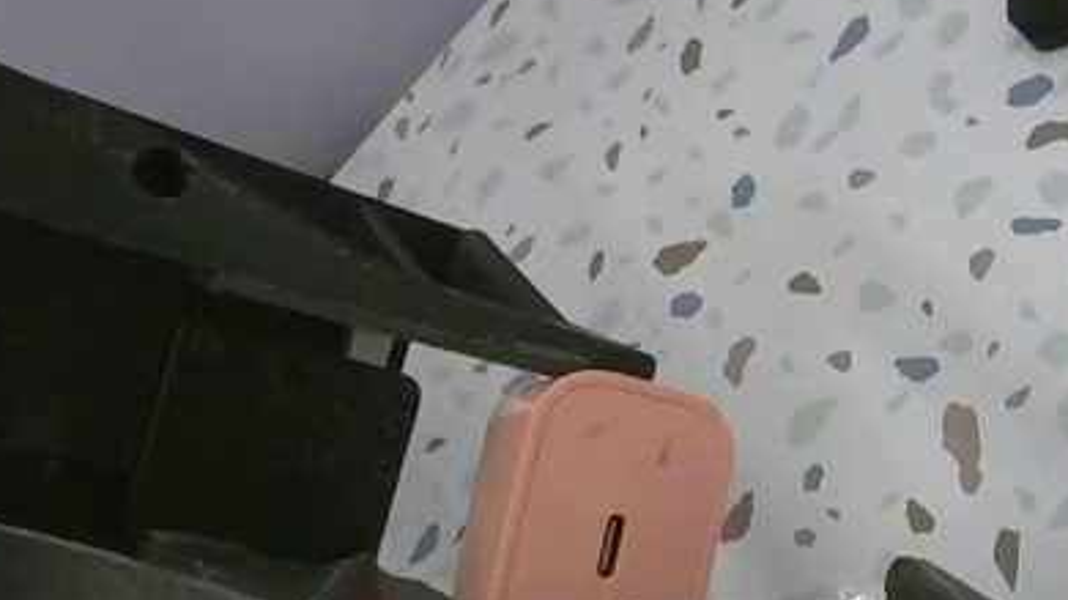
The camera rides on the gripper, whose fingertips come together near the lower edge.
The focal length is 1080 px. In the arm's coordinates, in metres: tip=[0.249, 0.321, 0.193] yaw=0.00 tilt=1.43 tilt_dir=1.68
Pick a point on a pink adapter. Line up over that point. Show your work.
Pink adapter: at (603, 467)
Where the gripper would land: (630, 584)
Offset right in the image ≈ 0.009 m, ignoring height (the point only appears left of the landing spot because of the viewpoint)
Offset up in the image ≈ 0.009 m
Image right, in the arm's axes = (cos(yaw), sin(yaw)) = (cos(0.00), sin(0.00)) = (1.000, 0.000)
Image up, in the arm's axes = (-sin(yaw), cos(yaw)) = (0.000, 1.000)
Move = offset right × image right + offset up × image up = 0.009 × (1.000, 0.000) + 0.009 × (0.000, 1.000) = (0.009, 0.009) m
Target = tip + move = (0.249, 0.321) + (0.009, 0.009) = (0.258, 0.330) m
Length of the move = √(0.009² + 0.009²) = 0.013 m
Already lined up (within 0.02 m)? 0.013 < 0.02, so yes
